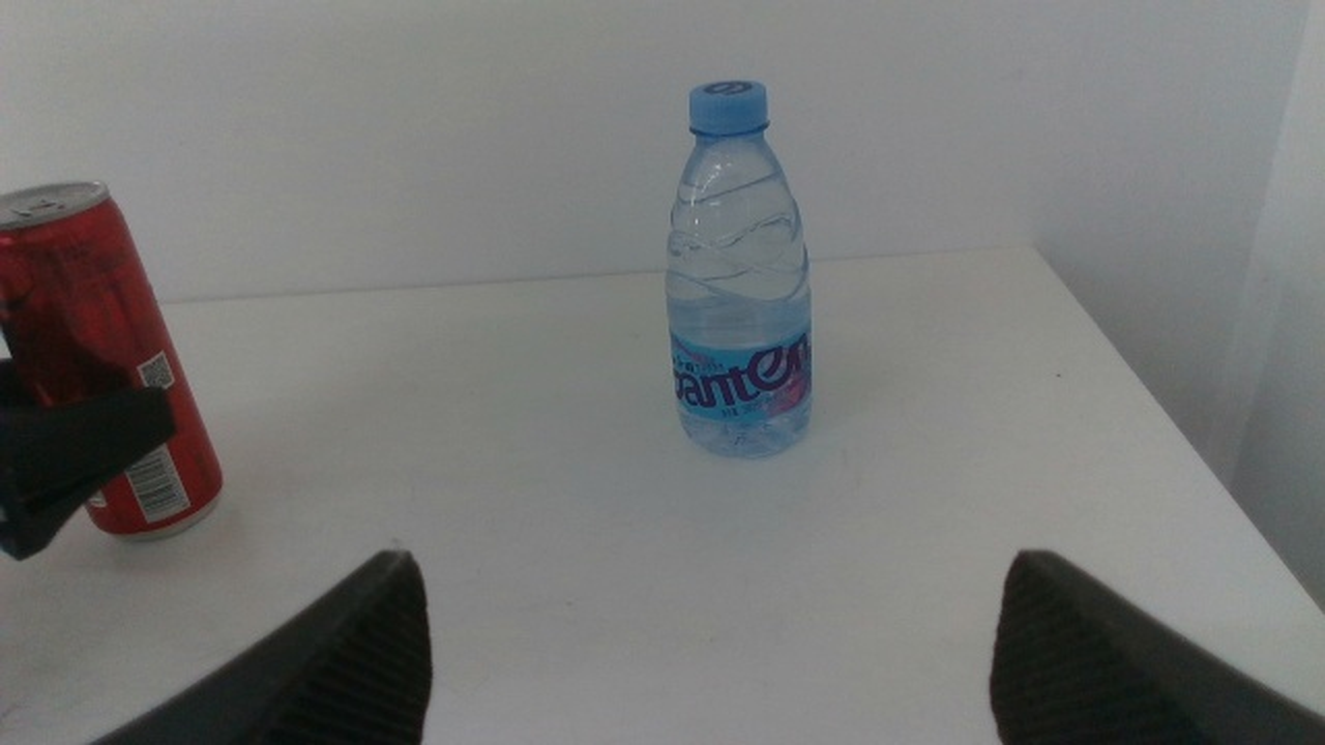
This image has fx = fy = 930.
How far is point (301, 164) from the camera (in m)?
0.62
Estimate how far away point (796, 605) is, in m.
0.36
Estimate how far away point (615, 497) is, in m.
0.42
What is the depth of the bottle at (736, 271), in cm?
41.0
